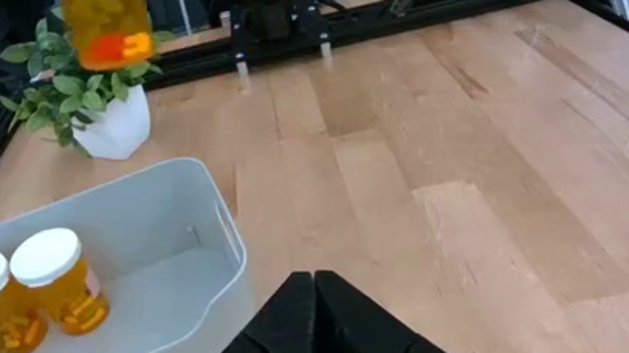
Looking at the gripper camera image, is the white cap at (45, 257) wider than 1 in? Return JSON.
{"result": true}
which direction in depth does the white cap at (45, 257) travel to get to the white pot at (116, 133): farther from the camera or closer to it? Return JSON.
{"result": "farther"}
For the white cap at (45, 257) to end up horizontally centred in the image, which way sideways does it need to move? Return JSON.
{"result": "right"}
